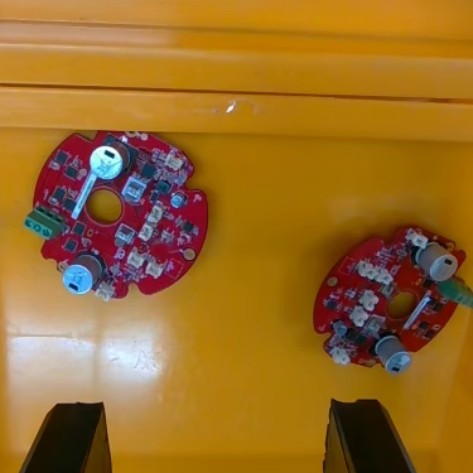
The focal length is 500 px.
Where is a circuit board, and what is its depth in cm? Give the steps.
Location: (158, 230)
Endpoints: (45, 162), (195, 259)
Size in the image = √((195 − 45)² + (259 − 162)²) = 179 px
Actual size ≈ 9.1 cm
Depth = focal length × actual size / size in the image = 500 × 9.1 / 179 = 25.4 cm
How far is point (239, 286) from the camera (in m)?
0.28
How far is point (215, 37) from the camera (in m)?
0.23
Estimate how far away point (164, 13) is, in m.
0.23
